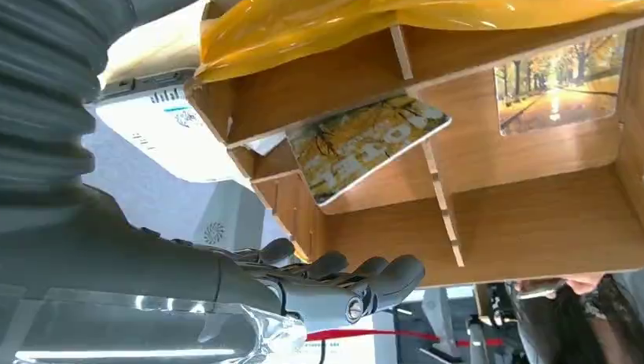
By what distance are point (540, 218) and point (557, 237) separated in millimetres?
15

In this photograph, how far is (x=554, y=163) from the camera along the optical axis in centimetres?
22.5

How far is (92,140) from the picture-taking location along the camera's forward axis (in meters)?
1.689

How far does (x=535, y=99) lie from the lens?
0.636ft

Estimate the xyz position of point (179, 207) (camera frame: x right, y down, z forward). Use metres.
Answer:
(-1.083, 0.198, 2.580)

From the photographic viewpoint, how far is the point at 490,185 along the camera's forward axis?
24.7cm

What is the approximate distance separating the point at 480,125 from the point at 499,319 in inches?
78.13

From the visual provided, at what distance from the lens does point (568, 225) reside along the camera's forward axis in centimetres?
21.3

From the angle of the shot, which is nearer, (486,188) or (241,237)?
(486,188)

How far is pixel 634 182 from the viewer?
197 mm

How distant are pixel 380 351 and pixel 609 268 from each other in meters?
5.563

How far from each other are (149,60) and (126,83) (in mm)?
27

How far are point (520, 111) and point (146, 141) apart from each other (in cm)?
27.4

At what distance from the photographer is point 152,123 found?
25.9cm

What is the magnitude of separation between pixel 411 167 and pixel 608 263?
0.419 ft

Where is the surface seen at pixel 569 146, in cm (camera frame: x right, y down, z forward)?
(15.7, -2.2, 21.4)

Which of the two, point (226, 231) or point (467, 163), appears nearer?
point (467, 163)

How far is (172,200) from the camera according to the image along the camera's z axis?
2.456 meters

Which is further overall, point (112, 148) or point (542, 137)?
point (112, 148)

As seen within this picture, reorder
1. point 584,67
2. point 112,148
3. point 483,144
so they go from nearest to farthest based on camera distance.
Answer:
1. point 584,67
2. point 483,144
3. point 112,148

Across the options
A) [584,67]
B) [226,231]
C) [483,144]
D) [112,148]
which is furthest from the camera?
[112,148]

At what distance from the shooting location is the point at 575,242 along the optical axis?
207 millimetres

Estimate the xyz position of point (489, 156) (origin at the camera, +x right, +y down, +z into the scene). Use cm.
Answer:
(11.3, -1.7, 22.9)
